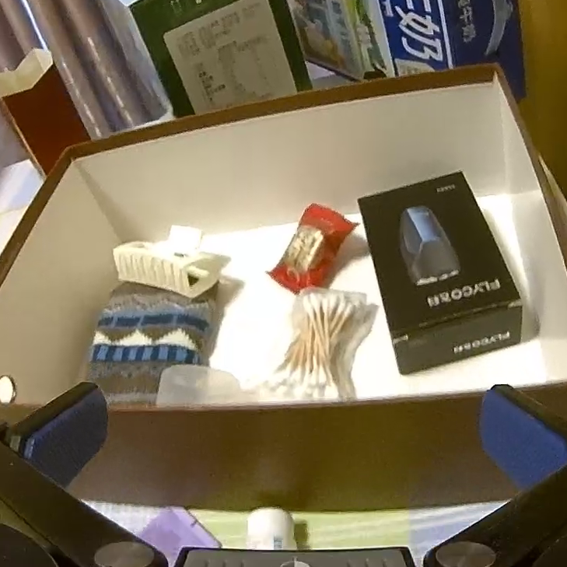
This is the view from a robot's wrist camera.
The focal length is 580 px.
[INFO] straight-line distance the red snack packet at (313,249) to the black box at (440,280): 10.5 cm
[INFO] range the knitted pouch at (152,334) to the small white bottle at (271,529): 17.0 cm
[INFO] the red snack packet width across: 3.6 cm
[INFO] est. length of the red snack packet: 6.7 cm
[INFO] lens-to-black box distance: 33.6 cm
